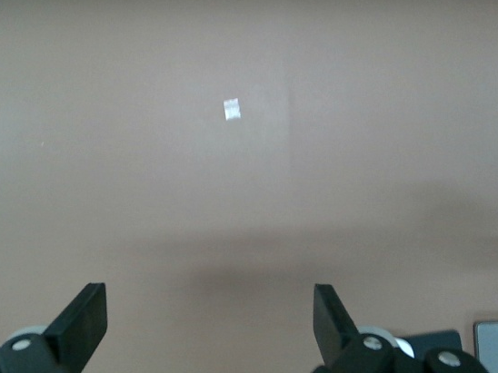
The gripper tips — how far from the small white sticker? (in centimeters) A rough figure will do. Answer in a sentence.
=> The distance from the fingertips to the small white sticker is 44 cm.
